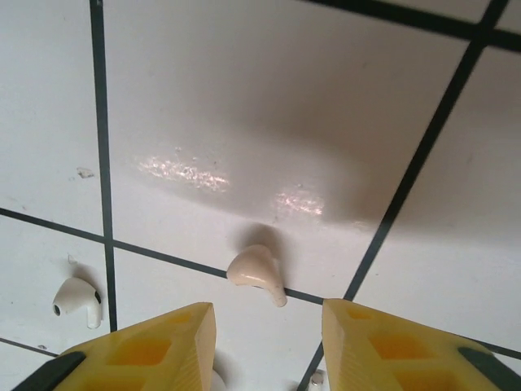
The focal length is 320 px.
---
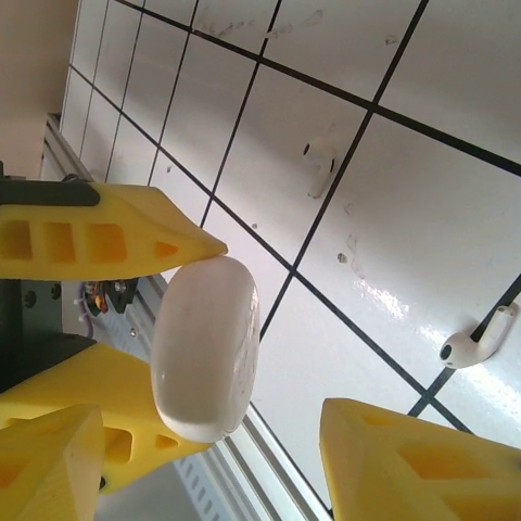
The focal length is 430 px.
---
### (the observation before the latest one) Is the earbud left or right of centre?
left

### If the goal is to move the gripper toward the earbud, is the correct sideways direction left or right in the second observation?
right

